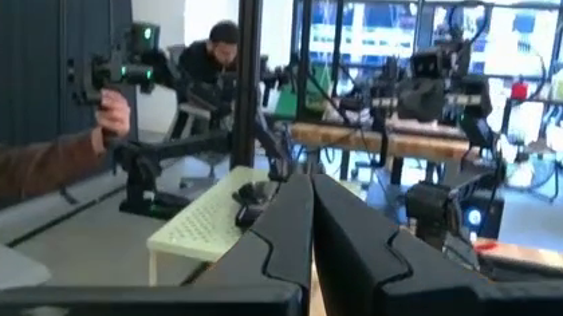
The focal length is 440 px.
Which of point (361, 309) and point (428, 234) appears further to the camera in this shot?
point (428, 234)

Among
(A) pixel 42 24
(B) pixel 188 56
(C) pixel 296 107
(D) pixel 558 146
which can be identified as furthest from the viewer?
(D) pixel 558 146

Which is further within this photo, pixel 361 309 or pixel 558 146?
pixel 558 146

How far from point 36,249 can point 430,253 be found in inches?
113.77

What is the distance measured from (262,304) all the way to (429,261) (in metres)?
0.037

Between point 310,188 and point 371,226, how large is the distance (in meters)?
0.023

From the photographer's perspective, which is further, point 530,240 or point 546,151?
point 546,151

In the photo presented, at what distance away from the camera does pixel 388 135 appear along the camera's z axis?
5.873 feet

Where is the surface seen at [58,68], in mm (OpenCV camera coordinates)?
(-1613, -645, 3083)

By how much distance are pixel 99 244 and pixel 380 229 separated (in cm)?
283.2

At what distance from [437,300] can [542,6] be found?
16.204 ft

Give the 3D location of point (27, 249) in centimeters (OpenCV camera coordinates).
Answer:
(-145.7, 52.4, 252.3)

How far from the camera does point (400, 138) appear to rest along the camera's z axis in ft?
5.817

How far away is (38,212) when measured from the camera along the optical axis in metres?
3.012

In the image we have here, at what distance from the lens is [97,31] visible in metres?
3.386

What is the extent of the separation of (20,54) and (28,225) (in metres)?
1.118

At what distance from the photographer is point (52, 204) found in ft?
10.405

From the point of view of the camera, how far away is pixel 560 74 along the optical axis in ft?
13.346

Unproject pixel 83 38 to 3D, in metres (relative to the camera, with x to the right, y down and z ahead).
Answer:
(-1.517, -0.921, 3.260)

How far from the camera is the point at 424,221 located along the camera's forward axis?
2.558 feet

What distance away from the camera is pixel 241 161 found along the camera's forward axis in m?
0.834

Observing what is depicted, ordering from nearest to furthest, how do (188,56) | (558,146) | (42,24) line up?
(188,56) < (42,24) < (558,146)

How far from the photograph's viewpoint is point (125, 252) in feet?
8.394
